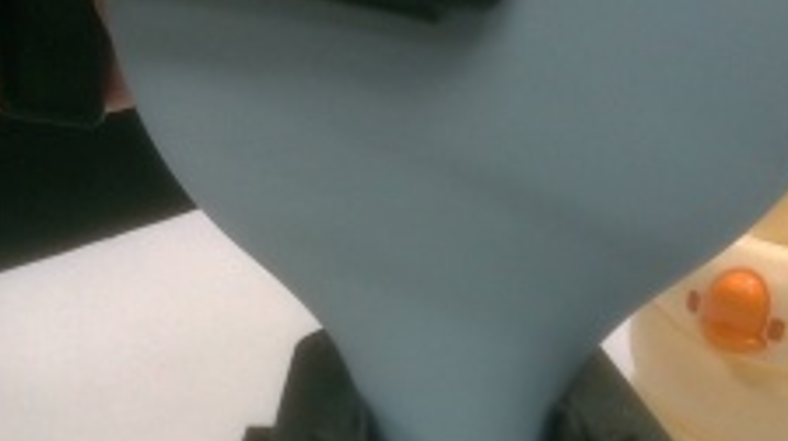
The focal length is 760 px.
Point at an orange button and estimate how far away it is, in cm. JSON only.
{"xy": [737, 306], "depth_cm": 19.2}
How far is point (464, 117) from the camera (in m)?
0.068
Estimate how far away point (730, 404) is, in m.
0.210
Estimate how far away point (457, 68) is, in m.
0.066
